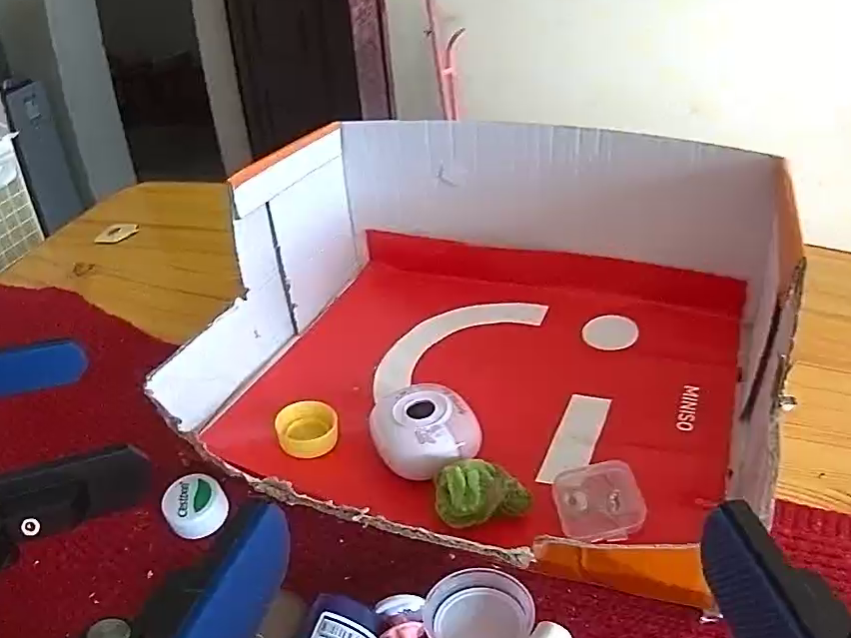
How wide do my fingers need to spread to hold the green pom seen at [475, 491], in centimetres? 3.2
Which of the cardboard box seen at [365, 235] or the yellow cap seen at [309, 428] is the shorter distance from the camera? yellow cap
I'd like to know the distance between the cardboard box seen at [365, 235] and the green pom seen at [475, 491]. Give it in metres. 0.245
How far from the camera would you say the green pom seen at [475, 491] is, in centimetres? 23.1
